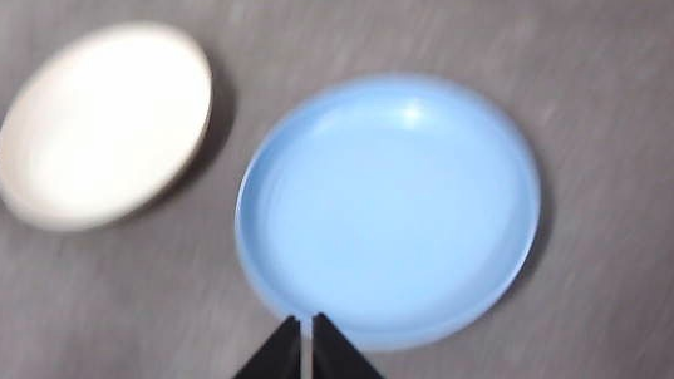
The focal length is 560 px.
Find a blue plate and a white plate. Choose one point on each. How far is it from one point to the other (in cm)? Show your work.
Blue plate: pixel (389, 206), depth ≈ 39.9 cm
White plate: pixel (104, 123), depth ≈ 50.2 cm
Gap across the image ≈ 24.7 cm
Depth gap = 50.2 - 39.9 = 10.3 cm
Total distance = √(gap across the image² + depth gap²) = √(24.7² + 10.3²) = 26.8 cm
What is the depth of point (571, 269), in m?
0.35
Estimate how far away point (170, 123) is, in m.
0.48
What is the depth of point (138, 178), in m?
0.46
